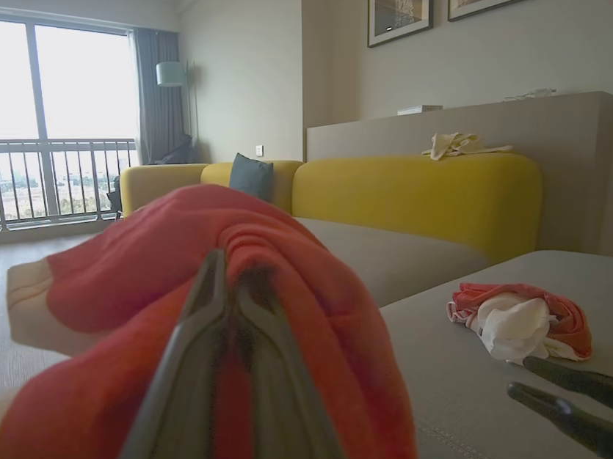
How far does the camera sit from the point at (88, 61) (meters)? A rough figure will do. about 2.88 m
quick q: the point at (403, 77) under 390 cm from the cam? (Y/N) Y
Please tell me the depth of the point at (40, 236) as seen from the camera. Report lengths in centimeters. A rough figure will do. about 268 cm
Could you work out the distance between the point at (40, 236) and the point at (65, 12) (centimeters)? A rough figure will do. about 187 cm
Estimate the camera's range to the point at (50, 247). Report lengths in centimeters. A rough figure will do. about 247 cm
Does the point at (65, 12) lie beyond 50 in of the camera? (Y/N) Y
